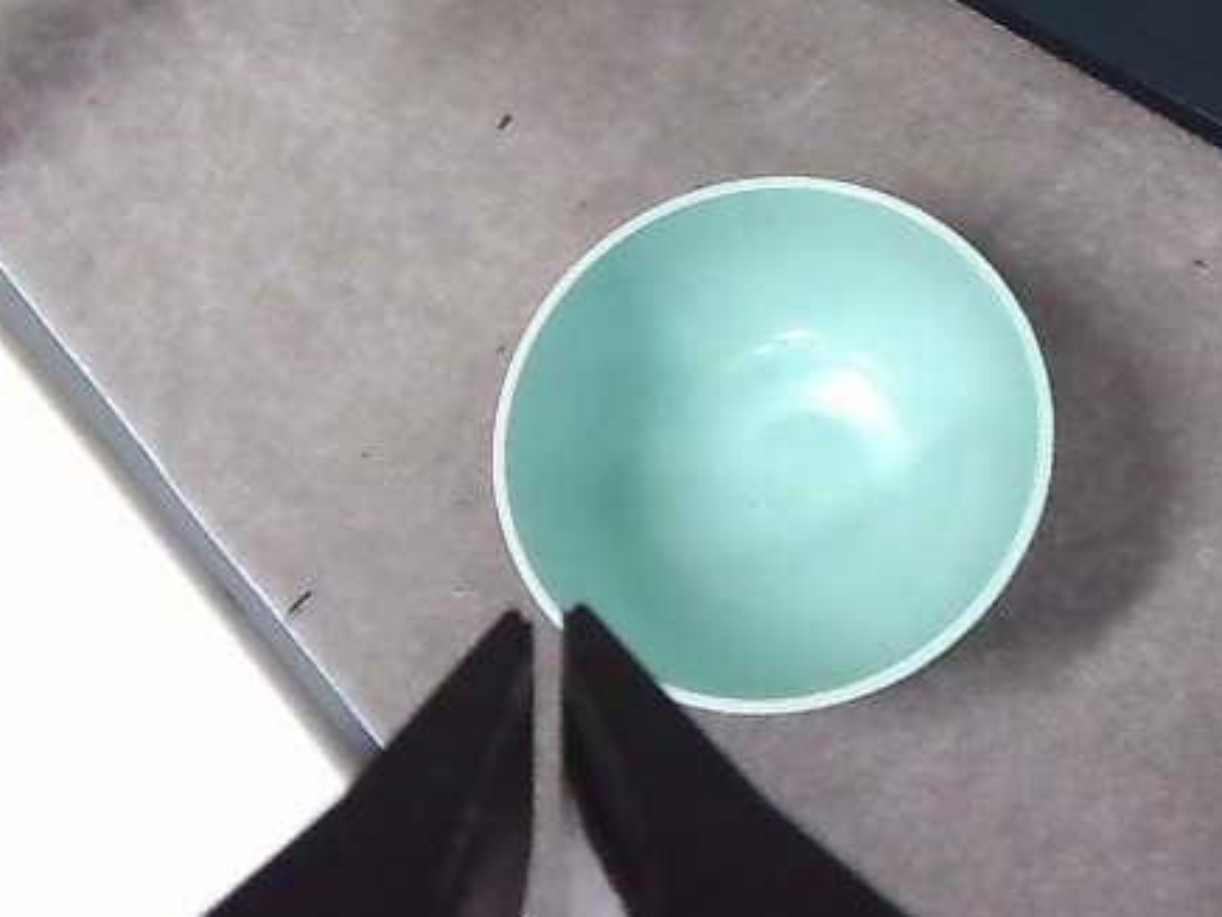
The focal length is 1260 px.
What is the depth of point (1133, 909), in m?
0.262
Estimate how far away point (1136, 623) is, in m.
0.281
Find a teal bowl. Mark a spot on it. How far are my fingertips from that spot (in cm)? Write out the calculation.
Where the fingertips would meet: at (550, 650), depth ≈ 12.3 cm
Teal bowl: at (772, 444), depth ≈ 32.3 cm
Forward = object depth - fingertip depth = 32.3 - 12.3 = 20.0 cm
Right of the fingertips ≈ 5.8 cm
Down from the fingertips ≈ -0.5 cm
Total distance = √(forward² + right² + down²) = √(20.0² + 5.8² + (-0.5)²) = 20.8 cm
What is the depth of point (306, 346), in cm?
39.0
